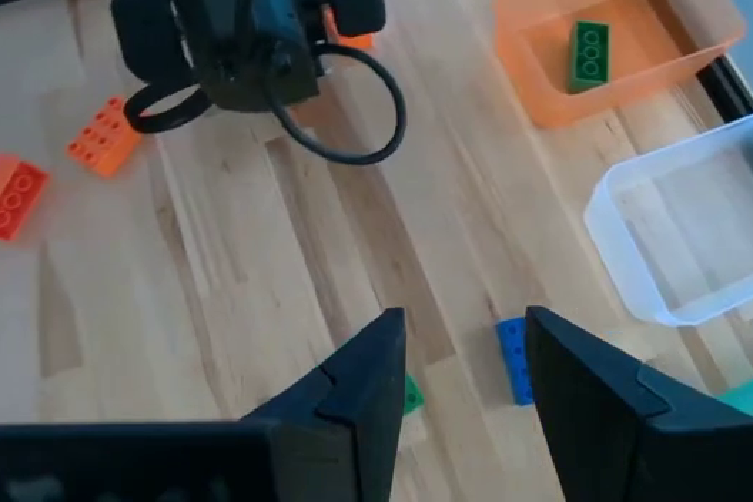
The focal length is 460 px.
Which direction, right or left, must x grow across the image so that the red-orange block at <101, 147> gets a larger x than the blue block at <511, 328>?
left
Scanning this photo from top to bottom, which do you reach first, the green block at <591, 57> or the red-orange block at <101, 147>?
the green block
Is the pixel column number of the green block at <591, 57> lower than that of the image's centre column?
no
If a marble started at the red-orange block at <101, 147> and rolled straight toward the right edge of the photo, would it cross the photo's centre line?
yes
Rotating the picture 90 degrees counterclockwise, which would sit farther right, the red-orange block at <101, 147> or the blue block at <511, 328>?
the blue block
